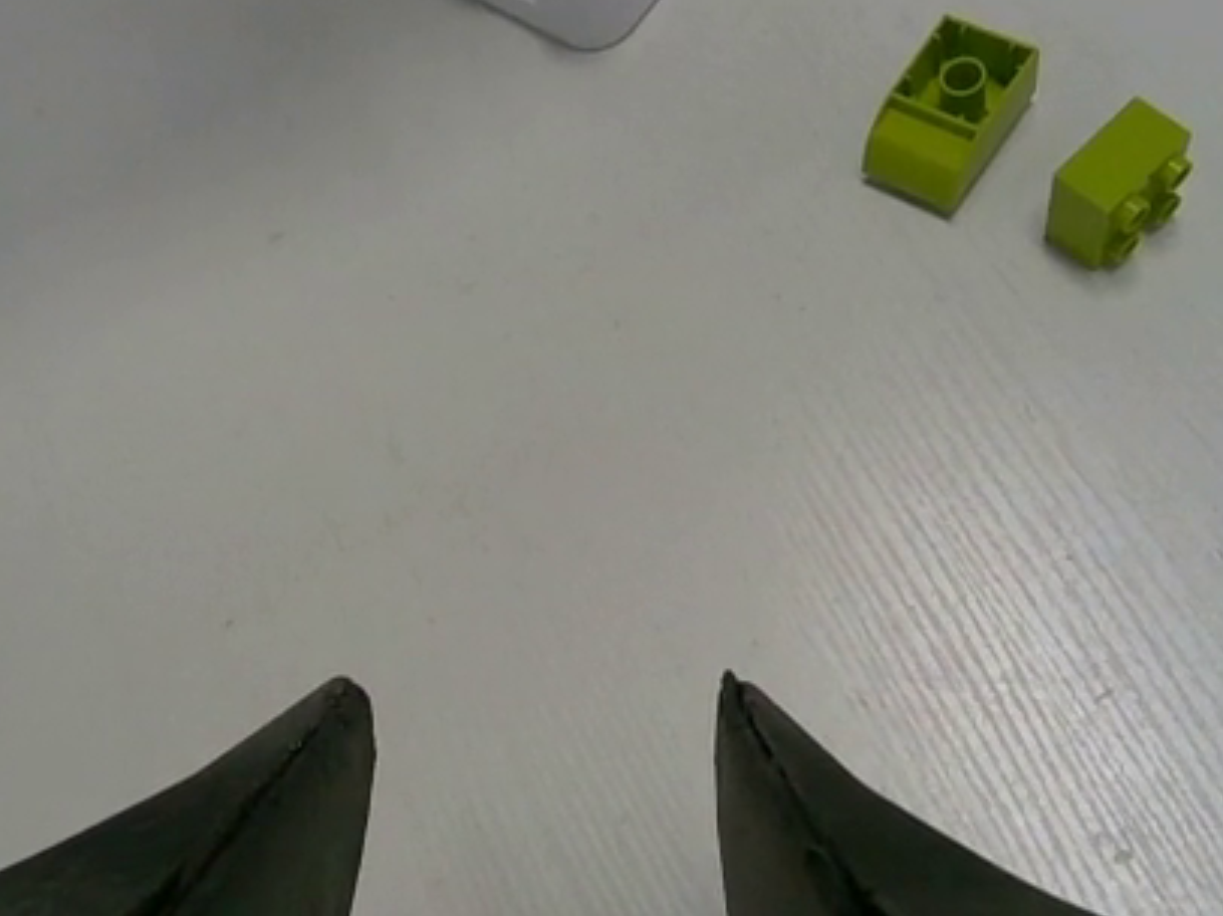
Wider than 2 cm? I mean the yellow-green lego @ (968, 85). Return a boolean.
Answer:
True
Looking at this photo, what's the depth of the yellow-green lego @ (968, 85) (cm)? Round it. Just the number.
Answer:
35
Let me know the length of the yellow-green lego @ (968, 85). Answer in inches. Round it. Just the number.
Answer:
2
